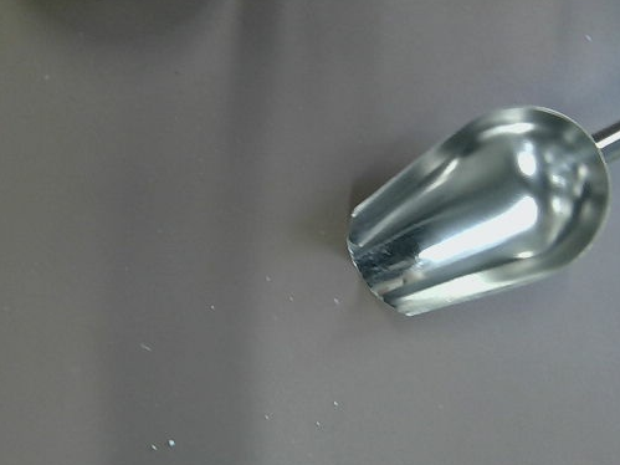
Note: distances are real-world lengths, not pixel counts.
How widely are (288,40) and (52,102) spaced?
0.144 metres

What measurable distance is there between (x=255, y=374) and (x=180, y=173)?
12.6cm

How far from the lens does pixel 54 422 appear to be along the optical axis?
343 millimetres

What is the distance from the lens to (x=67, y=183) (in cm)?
34.2

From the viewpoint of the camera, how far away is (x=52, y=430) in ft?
1.124

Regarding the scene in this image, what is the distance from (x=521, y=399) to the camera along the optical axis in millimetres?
336

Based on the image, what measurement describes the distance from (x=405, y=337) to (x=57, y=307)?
204 millimetres

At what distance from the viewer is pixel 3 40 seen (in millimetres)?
345

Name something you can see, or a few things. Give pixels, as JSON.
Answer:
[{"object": "metal scoop", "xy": [483, 211]}]

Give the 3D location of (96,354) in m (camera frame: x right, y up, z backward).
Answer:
(-0.124, -0.071, -0.342)

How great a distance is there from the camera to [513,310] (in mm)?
338

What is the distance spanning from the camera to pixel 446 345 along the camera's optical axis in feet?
1.107

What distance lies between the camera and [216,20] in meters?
0.345

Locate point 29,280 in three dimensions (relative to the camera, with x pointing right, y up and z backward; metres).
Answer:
(-0.163, -0.028, -0.343)

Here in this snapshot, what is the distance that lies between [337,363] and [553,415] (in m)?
0.132
